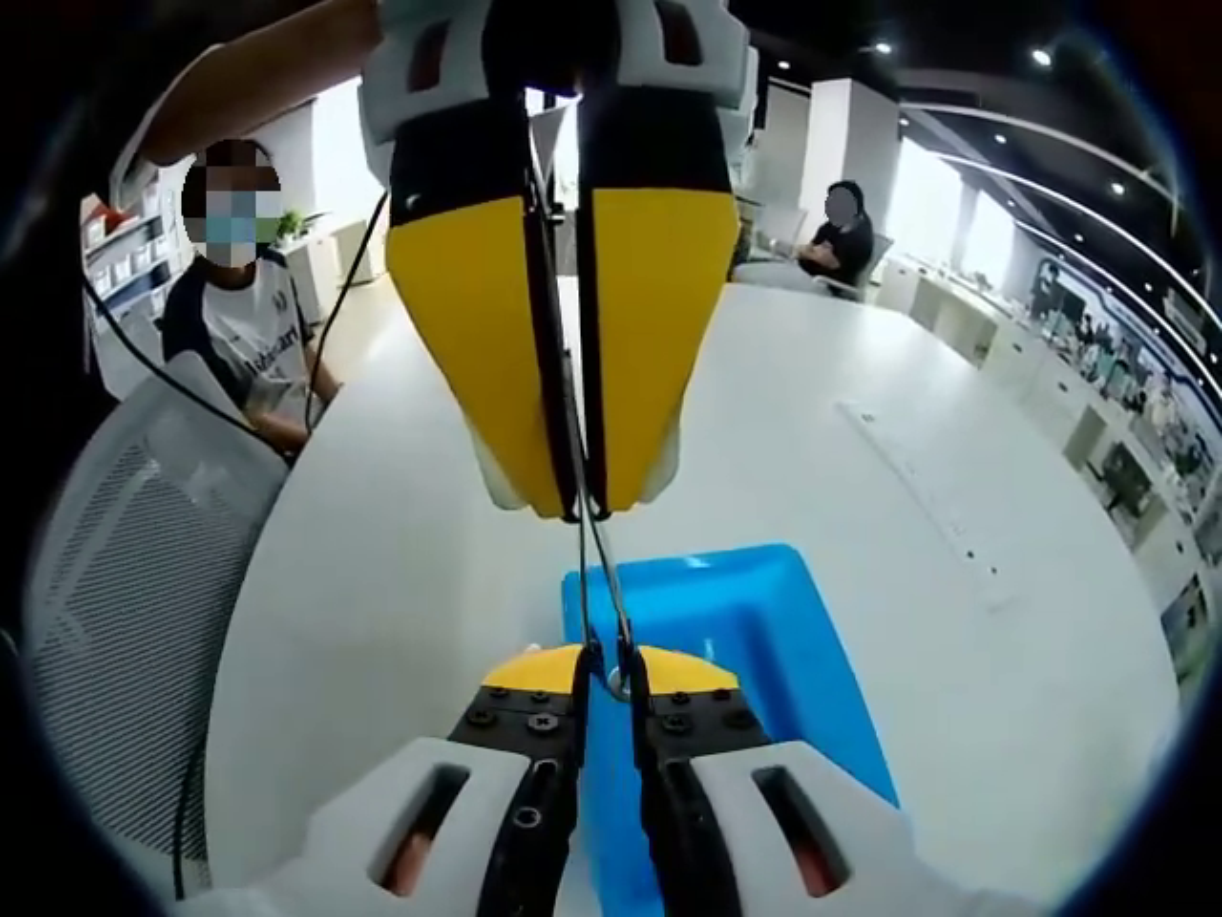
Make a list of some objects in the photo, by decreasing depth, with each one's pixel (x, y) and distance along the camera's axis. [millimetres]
white cabinet: [348, 237], 2746 mm
white cabinet: [900, 279], 2229 mm
white cabinet: [312, 264], 2200 mm
blue plastic tray: [758, 614], 210 mm

